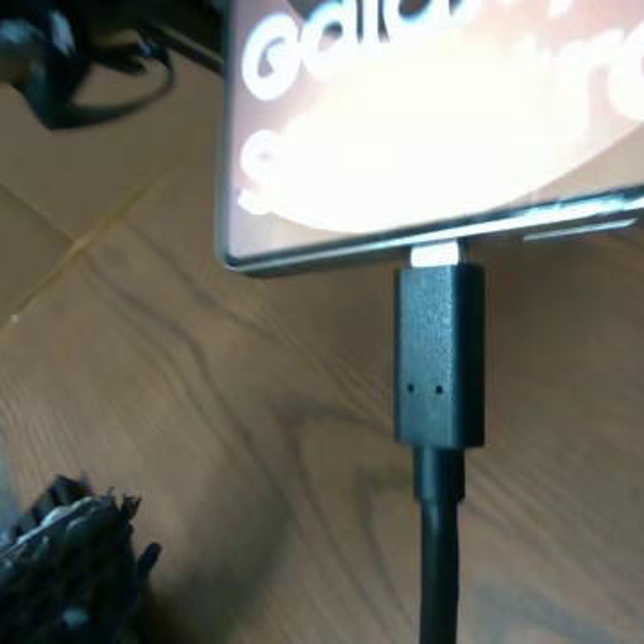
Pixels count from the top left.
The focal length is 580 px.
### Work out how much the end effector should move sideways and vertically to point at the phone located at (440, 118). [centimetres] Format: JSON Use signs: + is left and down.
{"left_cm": -0.7, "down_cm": -6.4}

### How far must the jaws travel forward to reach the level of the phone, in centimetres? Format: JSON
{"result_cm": 0.5}

